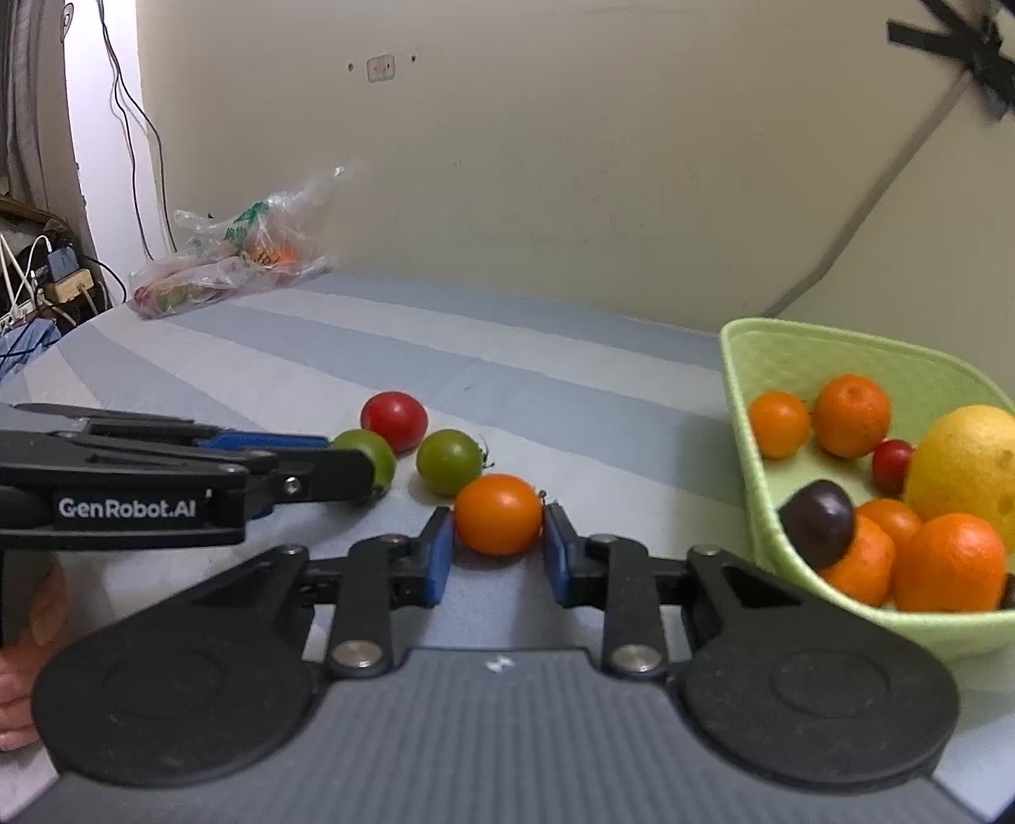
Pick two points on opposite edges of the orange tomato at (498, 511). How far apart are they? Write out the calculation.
Real size: about 2.7 cm
Opposite edges: (498, 473), (498, 557)
Size in pixels = 557 - 473 = 84 px
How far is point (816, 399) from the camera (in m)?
0.193
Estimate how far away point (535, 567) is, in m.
0.157
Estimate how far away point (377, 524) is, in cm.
18.4
